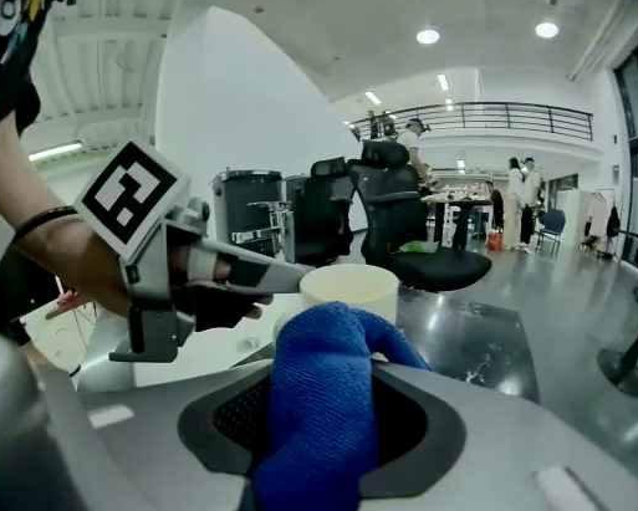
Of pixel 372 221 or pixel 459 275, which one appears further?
pixel 372 221

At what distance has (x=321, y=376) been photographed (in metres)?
0.062

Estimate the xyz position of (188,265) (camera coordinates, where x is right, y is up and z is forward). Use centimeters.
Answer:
(-8.3, -0.5, 10.6)

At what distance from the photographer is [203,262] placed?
0.110 meters

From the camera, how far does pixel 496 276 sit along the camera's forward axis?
152.5 cm

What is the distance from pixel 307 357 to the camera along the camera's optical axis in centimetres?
6.8

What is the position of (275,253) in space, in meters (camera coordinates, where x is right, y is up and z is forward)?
(-0.110, 0.007, 0.468)

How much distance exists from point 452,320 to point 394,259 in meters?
0.607

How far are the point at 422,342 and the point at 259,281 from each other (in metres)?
0.195

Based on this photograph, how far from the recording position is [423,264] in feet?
2.352

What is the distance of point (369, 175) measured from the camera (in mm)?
1060

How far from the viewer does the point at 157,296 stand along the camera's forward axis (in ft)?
0.278

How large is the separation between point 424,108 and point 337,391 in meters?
6.569

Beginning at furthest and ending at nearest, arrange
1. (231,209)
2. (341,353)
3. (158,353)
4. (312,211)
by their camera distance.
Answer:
(312,211)
(231,209)
(158,353)
(341,353)

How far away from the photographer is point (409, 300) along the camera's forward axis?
28.3 centimetres

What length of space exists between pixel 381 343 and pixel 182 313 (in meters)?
0.132

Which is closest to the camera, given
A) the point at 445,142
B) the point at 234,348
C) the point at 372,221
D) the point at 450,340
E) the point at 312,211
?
the point at 450,340

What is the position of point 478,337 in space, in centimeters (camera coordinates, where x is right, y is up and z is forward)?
(20.0, -10.1, 17.8)

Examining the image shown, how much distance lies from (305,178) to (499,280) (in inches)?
88.31

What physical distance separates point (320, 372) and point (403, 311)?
0.235 metres

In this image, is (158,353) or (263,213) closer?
(158,353)

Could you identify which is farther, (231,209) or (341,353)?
(231,209)

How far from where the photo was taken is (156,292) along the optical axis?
0.084 meters
